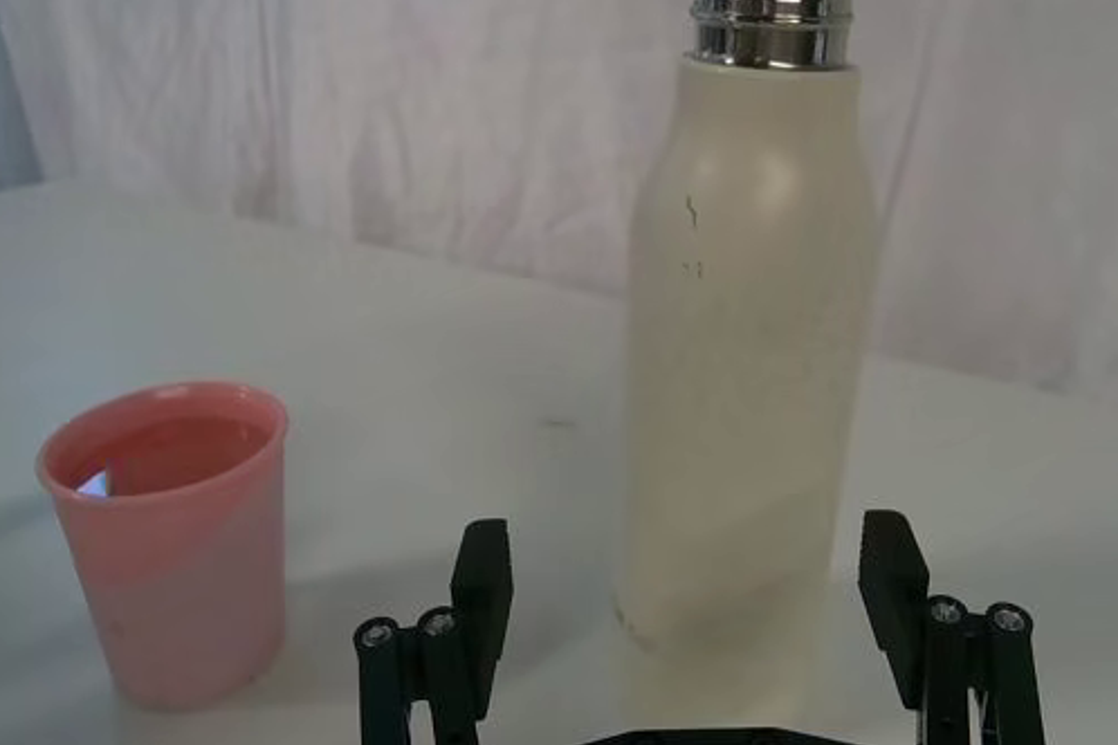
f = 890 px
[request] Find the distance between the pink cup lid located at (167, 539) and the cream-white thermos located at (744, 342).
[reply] 17.0 cm
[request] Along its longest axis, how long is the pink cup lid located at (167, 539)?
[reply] It's about 9.9 cm long.
